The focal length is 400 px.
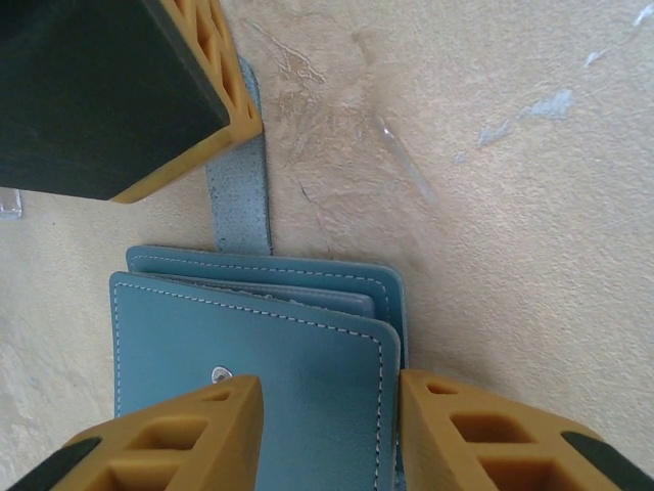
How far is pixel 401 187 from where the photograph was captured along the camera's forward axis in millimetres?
97

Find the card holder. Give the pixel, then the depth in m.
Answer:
(255, 348), 0.107 m

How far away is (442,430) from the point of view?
0.214 ft

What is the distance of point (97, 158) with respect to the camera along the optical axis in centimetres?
7.4

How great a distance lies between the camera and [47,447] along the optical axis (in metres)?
0.21

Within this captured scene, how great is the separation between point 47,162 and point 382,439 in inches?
3.46

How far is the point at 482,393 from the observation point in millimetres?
77

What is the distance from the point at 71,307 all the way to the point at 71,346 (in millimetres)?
20

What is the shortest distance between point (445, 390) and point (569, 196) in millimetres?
47

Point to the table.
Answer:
[511, 205]

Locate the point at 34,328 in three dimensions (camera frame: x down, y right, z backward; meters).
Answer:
(0.043, -0.144, -0.196)

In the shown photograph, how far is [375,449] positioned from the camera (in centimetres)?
9.0

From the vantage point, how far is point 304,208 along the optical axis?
11.1cm

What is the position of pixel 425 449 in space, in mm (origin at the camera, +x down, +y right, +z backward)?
(36, 18, -70)

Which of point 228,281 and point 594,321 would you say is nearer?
point 594,321

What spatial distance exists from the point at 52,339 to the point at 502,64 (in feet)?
0.70

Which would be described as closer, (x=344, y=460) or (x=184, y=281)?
(x=344, y=460)

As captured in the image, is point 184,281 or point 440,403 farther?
point 184,281

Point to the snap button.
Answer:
(220, 374)

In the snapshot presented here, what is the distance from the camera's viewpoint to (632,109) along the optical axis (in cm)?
7.4
